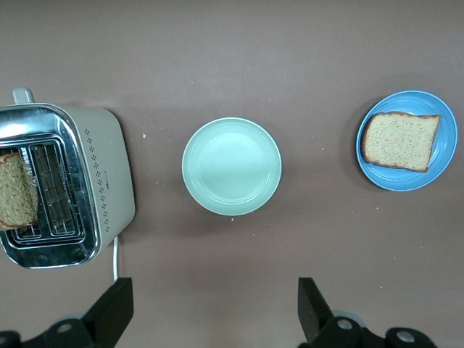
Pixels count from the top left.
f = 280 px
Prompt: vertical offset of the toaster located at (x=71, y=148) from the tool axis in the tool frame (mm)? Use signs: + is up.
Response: 83

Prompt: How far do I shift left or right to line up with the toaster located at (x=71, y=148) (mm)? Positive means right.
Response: -223

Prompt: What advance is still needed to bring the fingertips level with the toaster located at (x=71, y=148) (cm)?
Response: 24.2

